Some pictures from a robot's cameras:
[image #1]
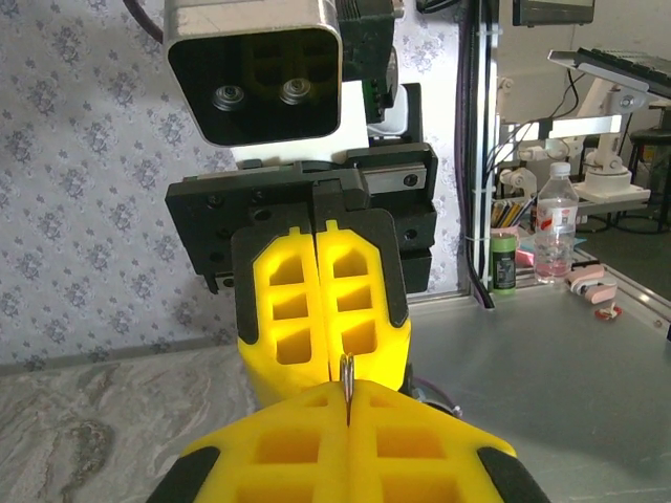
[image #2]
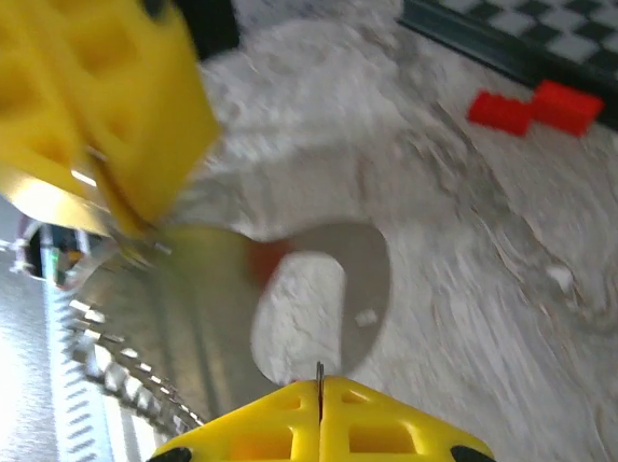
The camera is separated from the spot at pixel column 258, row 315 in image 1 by 12.1 cm.
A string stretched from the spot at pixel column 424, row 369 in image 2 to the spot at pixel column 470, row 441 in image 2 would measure 27.2 cm.
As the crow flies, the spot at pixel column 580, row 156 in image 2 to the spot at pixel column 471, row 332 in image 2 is 23.2 cm.
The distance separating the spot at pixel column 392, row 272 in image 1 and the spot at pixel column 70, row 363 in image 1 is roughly 85.0 cm.
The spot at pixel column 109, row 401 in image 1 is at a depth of 59.7 cm.
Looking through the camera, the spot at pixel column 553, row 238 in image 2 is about 37.1 cm away.
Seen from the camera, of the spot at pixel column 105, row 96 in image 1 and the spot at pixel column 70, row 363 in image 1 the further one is the spot at pixel column 70, row 363 in image 1.
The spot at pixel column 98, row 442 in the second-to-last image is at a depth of 52.7 cm.
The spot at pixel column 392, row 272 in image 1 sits 12.7 cm from the camera.
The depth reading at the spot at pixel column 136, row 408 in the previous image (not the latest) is 57.9 cm.
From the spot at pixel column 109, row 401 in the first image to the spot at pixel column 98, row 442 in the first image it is 7.8 cm.
